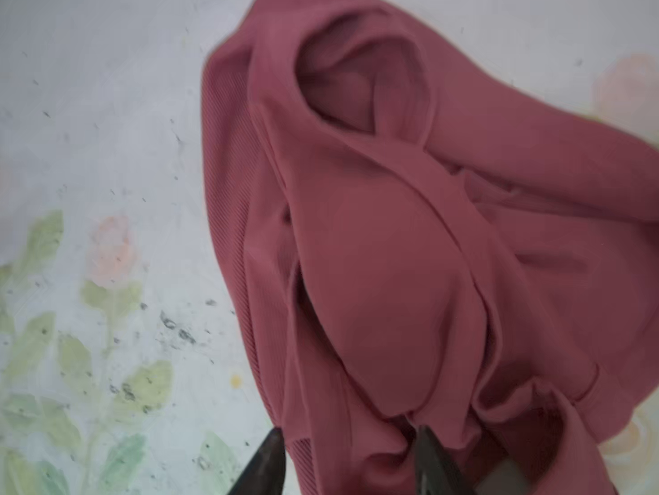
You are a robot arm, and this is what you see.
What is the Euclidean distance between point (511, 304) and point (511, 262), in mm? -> 19 mm
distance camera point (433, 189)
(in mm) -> 135 mm
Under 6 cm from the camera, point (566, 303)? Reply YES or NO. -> NO
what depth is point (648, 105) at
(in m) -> 0.152 m
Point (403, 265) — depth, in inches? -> 5.0 in
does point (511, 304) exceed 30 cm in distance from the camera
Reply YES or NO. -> NO
